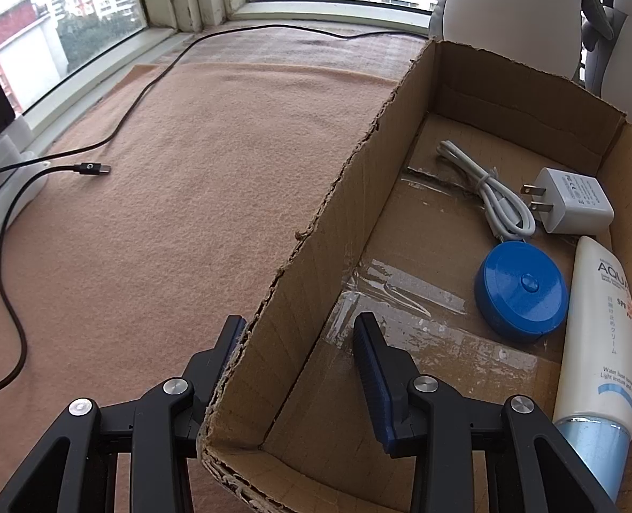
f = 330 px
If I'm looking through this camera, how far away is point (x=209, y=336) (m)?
0.137m
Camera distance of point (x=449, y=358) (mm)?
125mm
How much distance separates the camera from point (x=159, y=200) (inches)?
7.2in
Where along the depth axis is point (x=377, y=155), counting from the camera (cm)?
12.7cm
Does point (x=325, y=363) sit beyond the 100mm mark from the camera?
yes
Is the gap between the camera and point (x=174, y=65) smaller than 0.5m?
yes
